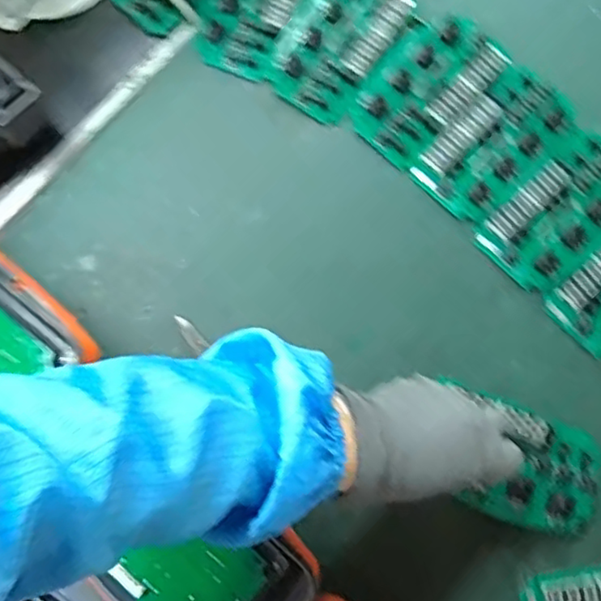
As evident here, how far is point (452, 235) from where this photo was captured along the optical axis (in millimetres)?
523

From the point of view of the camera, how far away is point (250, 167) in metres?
0.55

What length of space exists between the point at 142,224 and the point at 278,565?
0.30 m

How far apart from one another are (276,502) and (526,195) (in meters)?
0.35

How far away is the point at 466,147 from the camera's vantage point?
532 mm

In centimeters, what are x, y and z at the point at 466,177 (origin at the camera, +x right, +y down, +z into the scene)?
(14.0, -10.4, 52.8)

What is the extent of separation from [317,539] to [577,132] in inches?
15.76

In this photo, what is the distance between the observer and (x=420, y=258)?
1.720ft

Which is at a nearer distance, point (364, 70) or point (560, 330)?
point (560, 330)

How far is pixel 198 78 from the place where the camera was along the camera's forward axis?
1.843ft

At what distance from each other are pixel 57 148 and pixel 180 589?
387 mm

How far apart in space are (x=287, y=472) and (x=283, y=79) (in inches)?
15.00

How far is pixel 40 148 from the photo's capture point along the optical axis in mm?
561

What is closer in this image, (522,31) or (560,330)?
(560,330)

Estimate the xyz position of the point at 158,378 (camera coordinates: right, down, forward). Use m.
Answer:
(-0.066, 0.037, 0.290)

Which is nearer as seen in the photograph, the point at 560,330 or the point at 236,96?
the point at 560,330

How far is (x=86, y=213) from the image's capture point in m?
0.54

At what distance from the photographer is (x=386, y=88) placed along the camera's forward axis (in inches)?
21.62

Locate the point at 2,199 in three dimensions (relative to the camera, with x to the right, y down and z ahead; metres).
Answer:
(-0.260, -0.088, 0.551)

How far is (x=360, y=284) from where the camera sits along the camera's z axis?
0.53m

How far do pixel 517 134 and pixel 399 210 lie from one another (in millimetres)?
120
